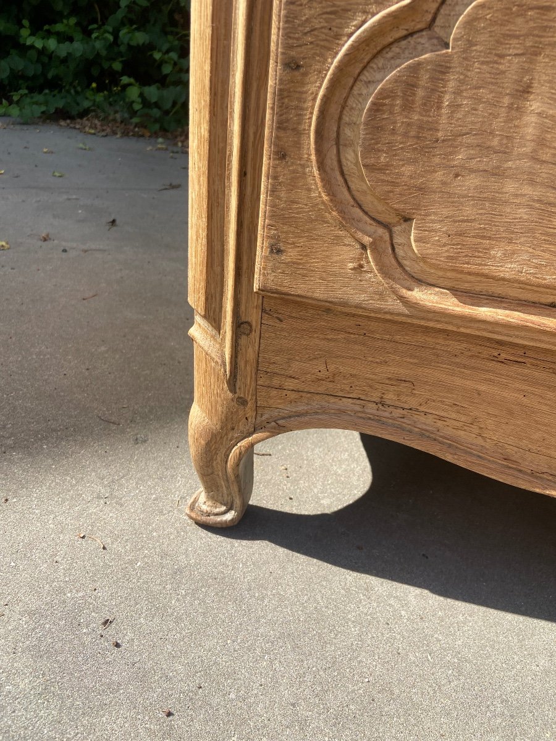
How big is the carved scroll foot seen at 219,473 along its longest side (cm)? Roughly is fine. ~13 cm
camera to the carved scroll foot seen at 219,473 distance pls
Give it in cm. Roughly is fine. ~99 cm
